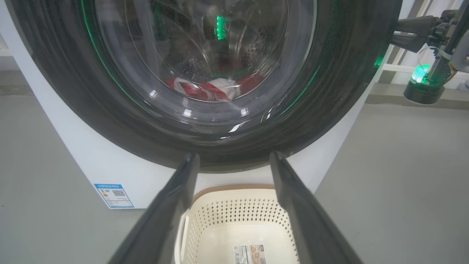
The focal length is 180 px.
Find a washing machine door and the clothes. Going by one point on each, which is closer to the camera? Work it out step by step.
Washing machine door: at (329, 92), depth ≈ 28.5 cm
Clothes: at (205, 90), depth ≈ 38.9 cm
Depths: 28.5 < 38.9
Closer: washing machine door
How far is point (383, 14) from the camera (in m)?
0.214
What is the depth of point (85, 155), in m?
0.390
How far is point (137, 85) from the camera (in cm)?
31.7
